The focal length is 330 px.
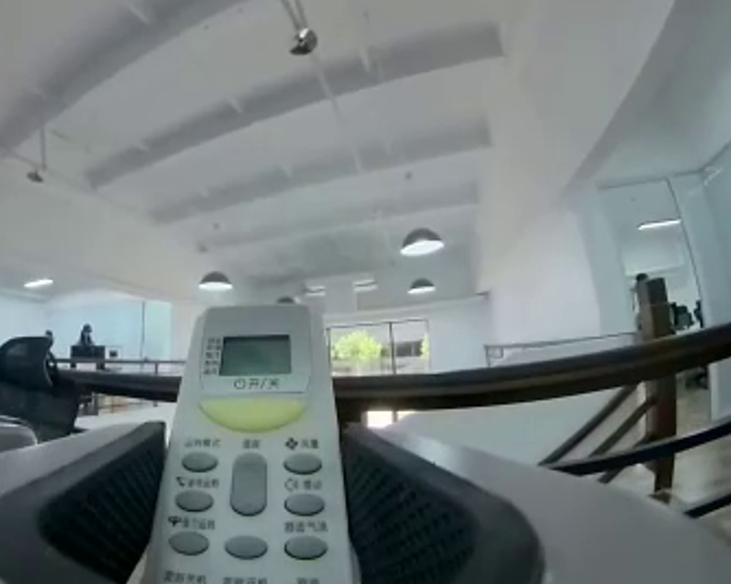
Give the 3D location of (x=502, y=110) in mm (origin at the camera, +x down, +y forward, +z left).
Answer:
(-2093, 3794, -1751)

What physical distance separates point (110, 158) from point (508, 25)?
5.183m

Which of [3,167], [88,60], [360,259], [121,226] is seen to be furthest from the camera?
[360,259]

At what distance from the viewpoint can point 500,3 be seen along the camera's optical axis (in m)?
2.628

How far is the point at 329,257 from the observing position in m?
6.588

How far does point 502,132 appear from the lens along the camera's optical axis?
4051mm

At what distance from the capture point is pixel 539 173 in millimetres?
3400

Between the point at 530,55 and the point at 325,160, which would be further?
the point at 325,160

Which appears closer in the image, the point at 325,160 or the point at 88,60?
the point at 88,60

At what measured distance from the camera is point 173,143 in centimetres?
354.9

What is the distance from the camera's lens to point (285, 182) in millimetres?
4930

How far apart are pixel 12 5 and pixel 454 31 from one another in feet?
13.559

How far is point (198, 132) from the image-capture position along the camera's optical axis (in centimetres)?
350.6

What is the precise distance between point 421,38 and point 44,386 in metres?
3.984

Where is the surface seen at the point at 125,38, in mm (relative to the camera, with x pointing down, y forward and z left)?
(-2325, 1945, 1965)

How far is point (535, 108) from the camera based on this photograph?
2.973m

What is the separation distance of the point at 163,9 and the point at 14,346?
2.873m

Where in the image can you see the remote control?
(244, 464)
